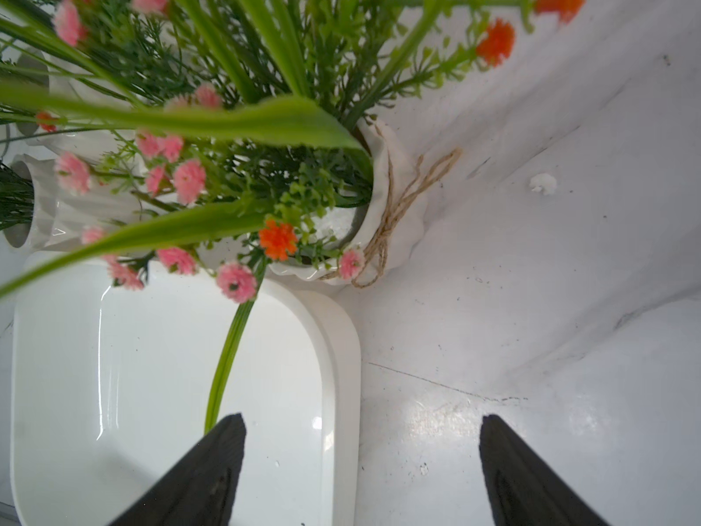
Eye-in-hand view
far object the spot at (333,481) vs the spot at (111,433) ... The spot at (111,433).
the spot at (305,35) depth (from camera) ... 3.1 inches.
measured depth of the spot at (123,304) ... 13.3 inches.
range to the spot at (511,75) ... 6.5 inches.
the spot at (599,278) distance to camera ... 5.8 inches.
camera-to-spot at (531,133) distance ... 6.3 inches.
